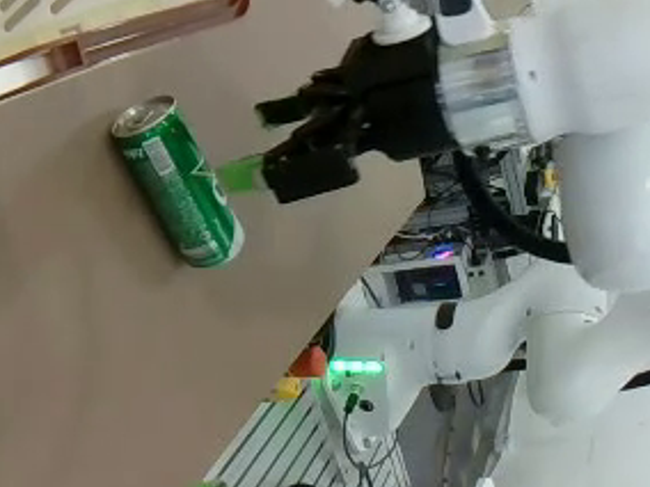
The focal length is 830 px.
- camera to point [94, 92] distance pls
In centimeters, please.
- 57.9 cm
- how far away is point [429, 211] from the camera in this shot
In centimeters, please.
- 312.6 cm
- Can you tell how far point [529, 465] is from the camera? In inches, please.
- 186.1 in
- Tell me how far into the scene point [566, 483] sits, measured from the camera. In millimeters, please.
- 4449 mm
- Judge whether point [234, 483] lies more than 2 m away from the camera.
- no
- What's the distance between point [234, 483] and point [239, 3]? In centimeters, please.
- 68.3 cm
